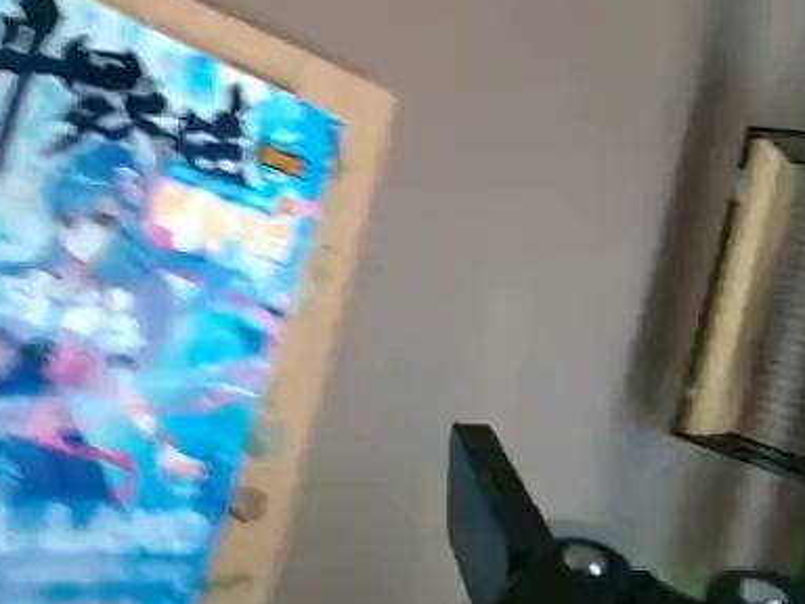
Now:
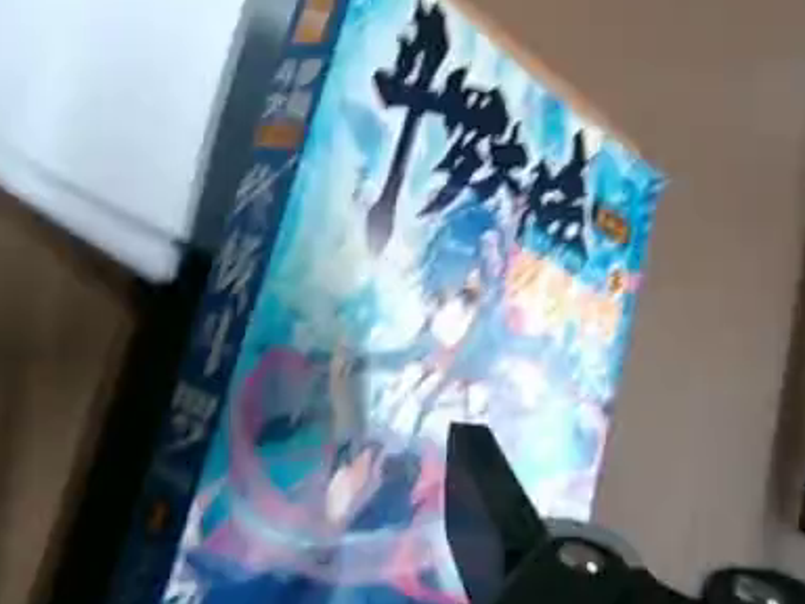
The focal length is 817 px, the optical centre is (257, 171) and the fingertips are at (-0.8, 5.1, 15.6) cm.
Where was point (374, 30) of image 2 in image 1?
out of view
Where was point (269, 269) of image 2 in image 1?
out of view
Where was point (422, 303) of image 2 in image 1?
[46, 224]
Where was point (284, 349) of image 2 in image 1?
out of view
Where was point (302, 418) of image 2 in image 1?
out of view
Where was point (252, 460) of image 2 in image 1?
out of view
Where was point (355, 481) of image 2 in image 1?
out of view
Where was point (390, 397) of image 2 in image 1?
[17, 297]
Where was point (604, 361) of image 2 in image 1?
[278, 273]
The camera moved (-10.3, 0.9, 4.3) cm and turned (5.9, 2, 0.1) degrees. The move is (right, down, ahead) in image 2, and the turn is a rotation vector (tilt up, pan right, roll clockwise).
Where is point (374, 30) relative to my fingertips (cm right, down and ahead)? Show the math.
Same point in image 1: out of view, so can't triangulate
Estimated depth: about 16.3 cm
Right of the camera = (x - centre x) * depth / focal length = (374 - 257) * 16.3 / 817 = 2.3 cm
Down from the camera = (y - centre y) * depth / focal length = (30 - 171) * 16.3 / 817 = -2.8 cm
From the fingertips = (right, down, depth) - fingertips = (2.3, -2.8, 16.3) - (-0.8, 5.1, 15.6) = (3.1, -7.9, 0.7) cm
Between the fingers? no
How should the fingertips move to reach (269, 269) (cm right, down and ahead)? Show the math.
Same point in image 1: out of view, so can't triangulate
Estimated depth: about 14.9 cm
Right of the camera = (x - centre x) * depth / focal length = (269 - 257) * 14.9 / 817 = 0.2 cm
Down from the camera = (y - centre y) * depth / focal length = (269 - 171) * 14.9 / 817 = 1.8 cm
From the fingertips = (right, down, depth) - fingertips = (0.2, 1.8, 14.9) - (-0.8, 5.1, 15.6) = (1.0, -3.3, -0.7) cm
Between the fingers? no
